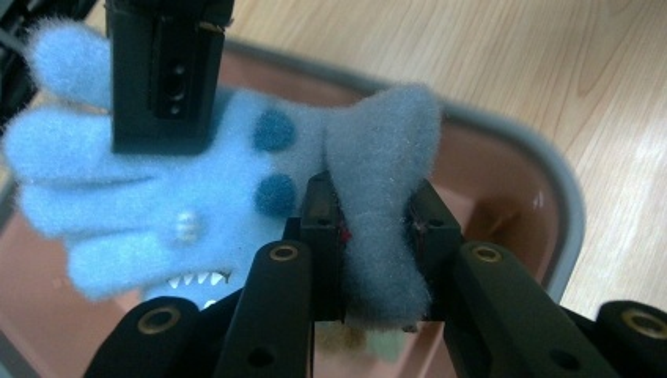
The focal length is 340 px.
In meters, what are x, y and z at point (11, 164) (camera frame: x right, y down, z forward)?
(-0.086, -0.007, 0.090)

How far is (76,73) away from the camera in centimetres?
8.7

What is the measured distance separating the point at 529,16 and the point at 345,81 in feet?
0.528

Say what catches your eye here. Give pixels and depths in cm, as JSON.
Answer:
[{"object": "fluffy blue toy", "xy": [195, 185], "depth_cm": 10.4}]

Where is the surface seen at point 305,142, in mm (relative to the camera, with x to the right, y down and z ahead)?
(-8, -13, 97)

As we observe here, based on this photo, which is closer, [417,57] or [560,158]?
[560,158]

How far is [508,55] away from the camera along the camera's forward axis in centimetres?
22.2

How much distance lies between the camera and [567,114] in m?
0.201

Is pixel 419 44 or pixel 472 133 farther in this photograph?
pixel 419 44

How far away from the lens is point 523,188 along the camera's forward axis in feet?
0.462

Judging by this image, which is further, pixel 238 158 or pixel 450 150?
pixel 450 150

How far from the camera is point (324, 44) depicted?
26.9cm

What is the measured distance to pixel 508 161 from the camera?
13.5 centimetres

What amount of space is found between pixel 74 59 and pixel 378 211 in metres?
0.085

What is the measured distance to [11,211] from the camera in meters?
0.199

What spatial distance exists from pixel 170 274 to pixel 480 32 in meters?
0.239

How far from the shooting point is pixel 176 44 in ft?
0.257

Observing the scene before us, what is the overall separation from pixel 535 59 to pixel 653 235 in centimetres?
12.0
